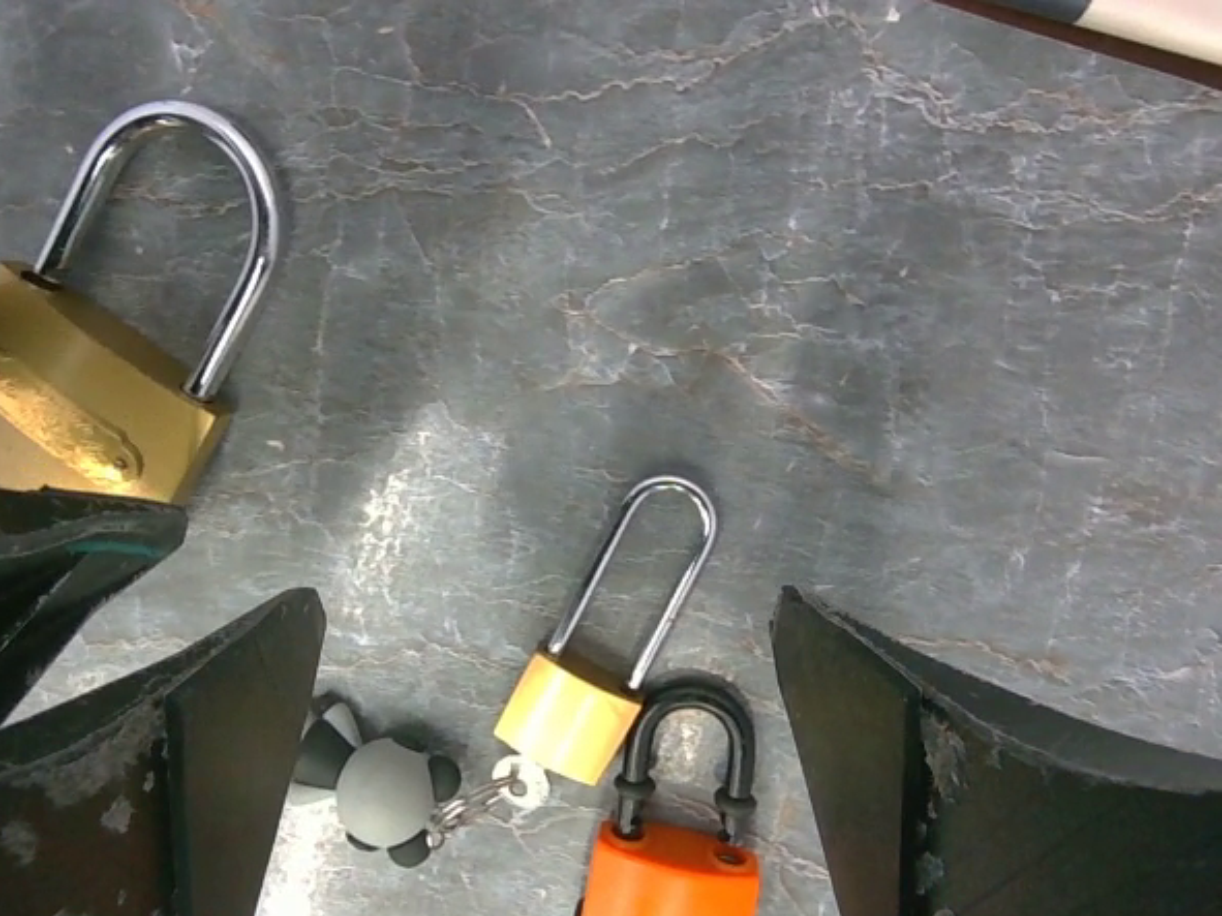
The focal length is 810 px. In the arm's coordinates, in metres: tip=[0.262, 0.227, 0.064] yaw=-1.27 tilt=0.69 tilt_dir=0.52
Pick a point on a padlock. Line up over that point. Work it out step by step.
Padlock: at (60, 402)
Spot straight below the gripper: (586, 540)
Offset right in the image ~ -0.128 m
Offset up in the image ~ 0.036 m
Image right, in the arm's axes = (cos(yaw), sin(yaw)) = (cos(-1.27), sin(-1.27)) = (0.296, -0.955)
Image up, in the arm's axes = (-sin(yaw), cos(yaw)) = (0.955, 0.296)
Move = offset right * image right + offset up * image up = -0.128 * (0.296, -0.955) + 0.036 * (0.955, 0.296) = (-0.004, 0.133) m
Target = tip + move = (0.262, 0.227) + (-0.004, 0.133) = (0.258, 0.360) m
Distance to move = sqrt((-0.004)**2 + 0.133**2) = 0.133 m
Lined up before moving (within 0.02 m)? 0.133 >= 0.02, so no
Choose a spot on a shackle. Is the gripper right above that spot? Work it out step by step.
Shackle: at (143, 123)
Spot straight below the gripper: (586, 540)
Offset right in the image ~ -0.107 m
Offset up in the image ~ 0.102 m
Image right, in the arm's axes = (cos(yaw), sin(yaw)) = (cos(-1.27), sin(-1.27)) = (0.296, -0.955)
Image up, in the arm's axes = (-sin(yaw), cos(yaw)) = (0.955, 0.296)
Move = offset right * image right + offset up * image up = -0.107 * (0.296, -0.955) + 0.102 * (0.955, 0.296) = (0.066, 0.132) m
Target = tip + move = (0.262, 0.227) + (0.066, 0.132) = (0.328, 0.359) m
Distance to move = sqrt(0.066**2 + 0.132**2) = 0.148 m
Lined up (within 0.02 m)? 0.148 >= 0.02, so no
